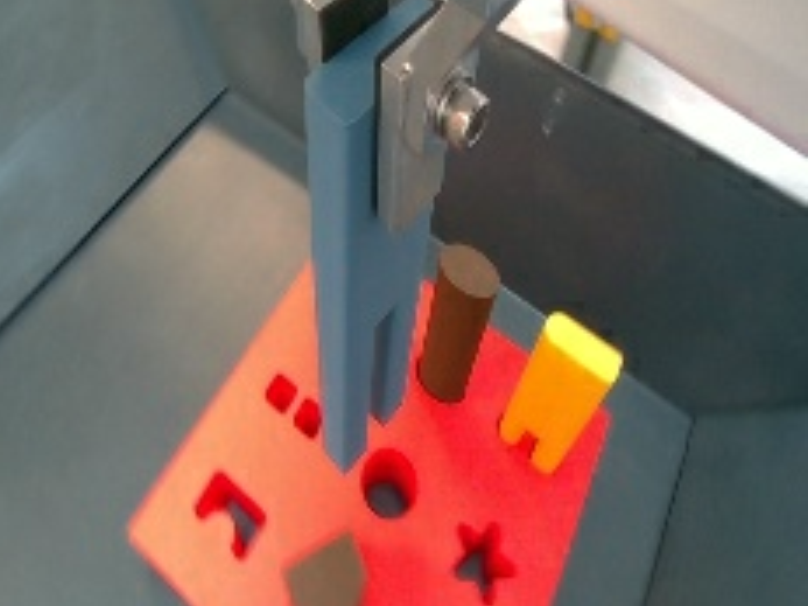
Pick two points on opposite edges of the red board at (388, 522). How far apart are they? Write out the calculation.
True size ~ 24.5 cm
Edges: (180, 454), (559, 578)
Apparent size = sqrt((559 - 180)**2 + (578 - 454)**2) = 399 px
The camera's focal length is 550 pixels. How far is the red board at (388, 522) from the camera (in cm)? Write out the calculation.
Depth = focal length * true size / apparent size = 550 * 24.5 / 399 = 33.8 cm
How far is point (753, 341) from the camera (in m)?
0.38
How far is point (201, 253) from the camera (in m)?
0.49
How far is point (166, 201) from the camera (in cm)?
51.4
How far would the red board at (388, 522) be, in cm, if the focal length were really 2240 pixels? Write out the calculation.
Depth = focal length * true size / apparent size = 2240 * 24.5 / 399 = 137.5 cm
